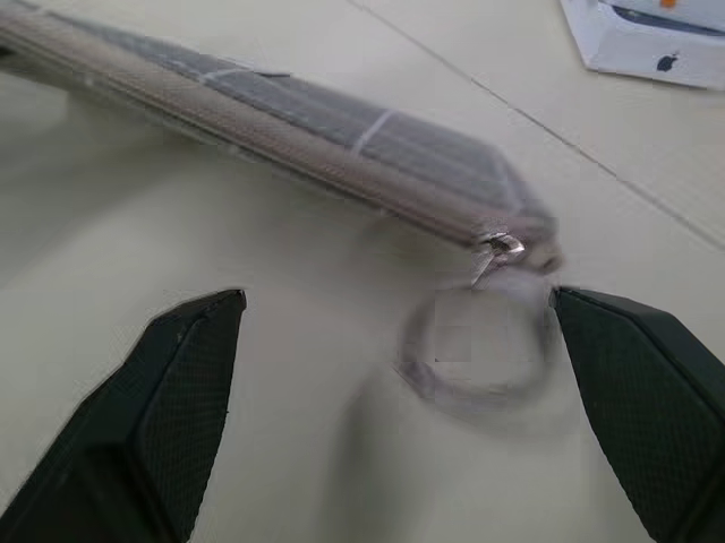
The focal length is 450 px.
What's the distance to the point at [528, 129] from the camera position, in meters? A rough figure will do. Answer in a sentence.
Relative to the camera, the point at [528, 129] sits at a depth of 0.25 m.
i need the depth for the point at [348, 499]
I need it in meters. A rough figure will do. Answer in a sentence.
The point at [348, 499] has a depth from the camera of 0.12 m.
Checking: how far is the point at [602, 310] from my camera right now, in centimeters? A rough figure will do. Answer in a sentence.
The point at [602, 310] lies at roughly 8 cm from the camera.
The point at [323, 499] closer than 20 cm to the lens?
Yes.
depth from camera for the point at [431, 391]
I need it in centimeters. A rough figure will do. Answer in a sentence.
The camera sees the point at [431, 391] at a depth of 14 cm.
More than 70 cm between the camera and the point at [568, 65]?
No.
